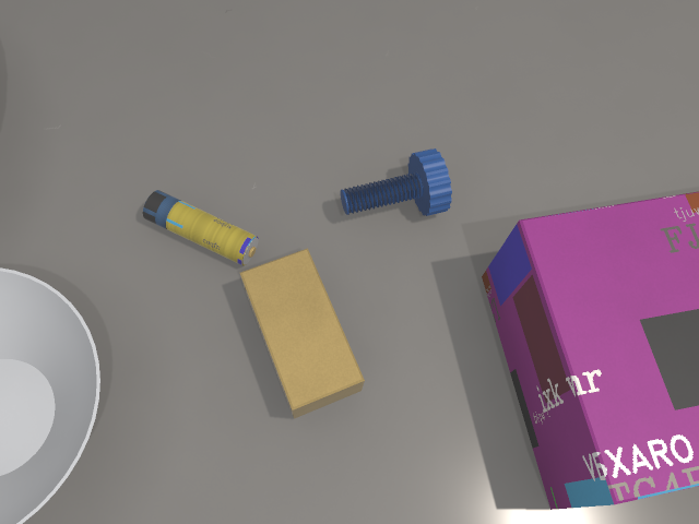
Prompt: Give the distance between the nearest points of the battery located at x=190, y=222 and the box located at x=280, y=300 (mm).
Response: 9 millimeters

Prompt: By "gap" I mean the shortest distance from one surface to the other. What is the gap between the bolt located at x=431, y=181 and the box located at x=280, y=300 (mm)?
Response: 26 millimeters

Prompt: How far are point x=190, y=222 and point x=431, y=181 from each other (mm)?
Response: 105 millimeters

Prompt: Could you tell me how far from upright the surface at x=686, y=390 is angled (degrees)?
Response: 90 degrees

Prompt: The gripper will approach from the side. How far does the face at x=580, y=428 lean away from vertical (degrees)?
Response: 0 degrees

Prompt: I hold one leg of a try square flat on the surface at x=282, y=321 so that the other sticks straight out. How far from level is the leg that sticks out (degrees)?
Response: 90 degrees

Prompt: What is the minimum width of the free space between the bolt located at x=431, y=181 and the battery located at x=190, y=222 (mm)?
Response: 40 millimeters

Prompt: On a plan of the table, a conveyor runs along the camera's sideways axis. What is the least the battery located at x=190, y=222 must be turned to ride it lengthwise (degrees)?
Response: 26 degrees

